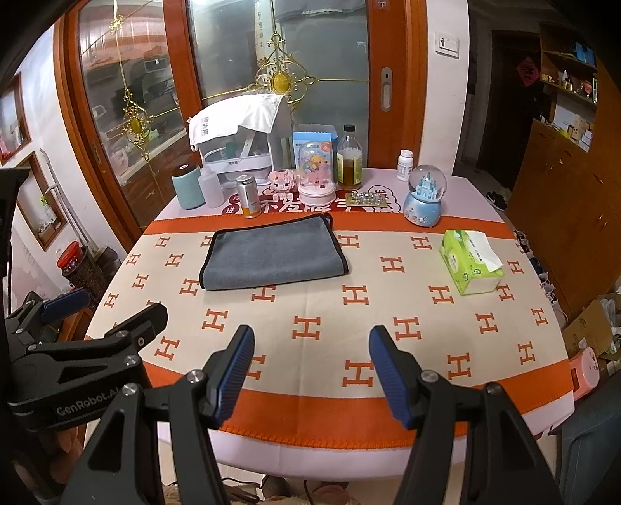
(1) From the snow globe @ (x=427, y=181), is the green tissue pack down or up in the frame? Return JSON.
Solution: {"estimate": "down"}
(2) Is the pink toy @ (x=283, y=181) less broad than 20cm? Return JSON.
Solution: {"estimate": true}
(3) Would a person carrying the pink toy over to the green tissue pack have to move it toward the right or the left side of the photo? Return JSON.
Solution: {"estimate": "right"}
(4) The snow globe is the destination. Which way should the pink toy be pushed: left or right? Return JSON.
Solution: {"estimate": "right"}
